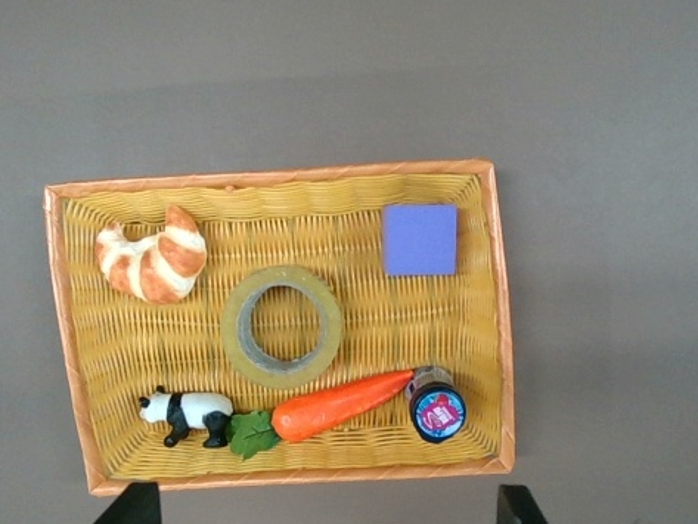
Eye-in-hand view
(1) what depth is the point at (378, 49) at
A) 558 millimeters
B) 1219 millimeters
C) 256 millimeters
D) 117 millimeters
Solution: A
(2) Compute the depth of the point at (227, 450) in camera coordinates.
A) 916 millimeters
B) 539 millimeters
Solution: B
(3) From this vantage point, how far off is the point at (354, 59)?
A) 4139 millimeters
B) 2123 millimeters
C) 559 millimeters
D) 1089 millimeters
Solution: C
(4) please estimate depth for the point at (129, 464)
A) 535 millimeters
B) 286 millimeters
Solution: A
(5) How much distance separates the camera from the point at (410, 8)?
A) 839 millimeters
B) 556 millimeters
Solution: B
